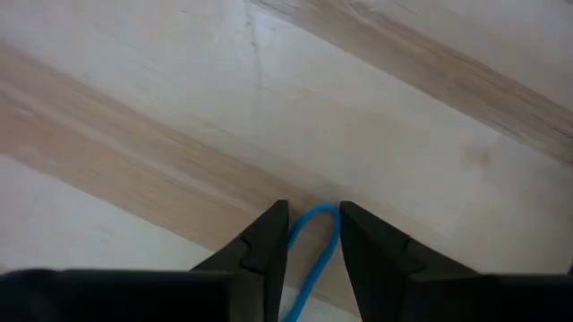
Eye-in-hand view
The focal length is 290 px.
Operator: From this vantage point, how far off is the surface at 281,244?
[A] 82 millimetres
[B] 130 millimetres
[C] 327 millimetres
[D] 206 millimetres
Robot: [A] 82 millimetres
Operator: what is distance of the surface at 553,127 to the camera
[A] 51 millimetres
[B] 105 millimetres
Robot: [B] 105 millimetres
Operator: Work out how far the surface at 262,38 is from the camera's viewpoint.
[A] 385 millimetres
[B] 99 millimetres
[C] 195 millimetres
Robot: [B] 99 millimetres
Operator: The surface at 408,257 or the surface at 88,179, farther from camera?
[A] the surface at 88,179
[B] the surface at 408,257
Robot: [A] the surface at 88,179
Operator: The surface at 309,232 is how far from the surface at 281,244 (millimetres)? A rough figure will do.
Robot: 24 millimetres
